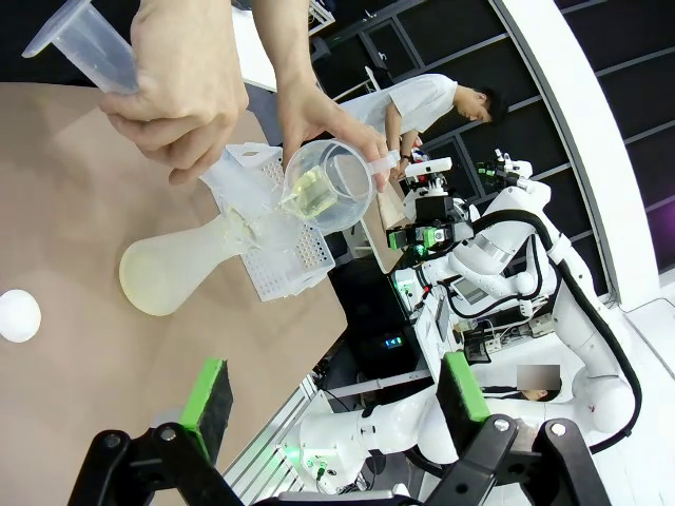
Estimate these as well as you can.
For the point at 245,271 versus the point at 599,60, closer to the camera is the point at 245,271.
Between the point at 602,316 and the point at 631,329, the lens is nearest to the point at 602,316.
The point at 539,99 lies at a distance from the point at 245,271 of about 4.65 m.
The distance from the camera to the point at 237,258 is 0.66 m.
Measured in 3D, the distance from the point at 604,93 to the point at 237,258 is 4.71 m.
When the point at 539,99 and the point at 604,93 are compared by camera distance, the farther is the point at 539,99.
